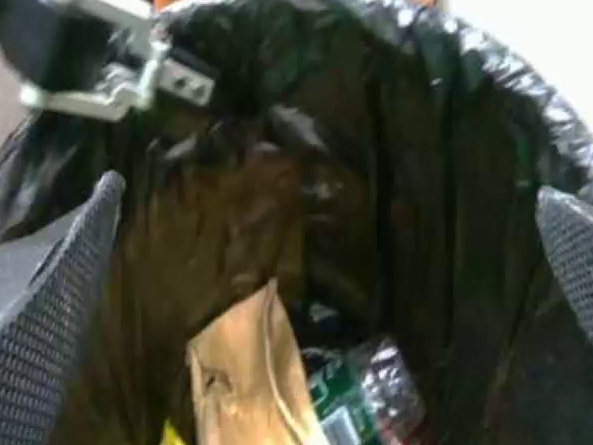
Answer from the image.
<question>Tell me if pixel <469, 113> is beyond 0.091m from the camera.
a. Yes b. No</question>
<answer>a. Yes</answer>
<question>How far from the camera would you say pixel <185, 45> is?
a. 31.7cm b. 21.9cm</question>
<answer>b. 21.9cm</answer>
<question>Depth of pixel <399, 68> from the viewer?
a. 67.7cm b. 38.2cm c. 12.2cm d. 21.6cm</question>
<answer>d. 21.6cm</answer>
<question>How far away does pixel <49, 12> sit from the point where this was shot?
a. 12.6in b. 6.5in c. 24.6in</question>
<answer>b. 6.5in</answer>
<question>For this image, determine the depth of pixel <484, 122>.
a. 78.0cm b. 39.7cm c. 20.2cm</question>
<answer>c. 20.2cm</answer>
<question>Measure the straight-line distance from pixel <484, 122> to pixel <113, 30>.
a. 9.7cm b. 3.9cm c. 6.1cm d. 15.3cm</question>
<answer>d. 15.3cm</answer>
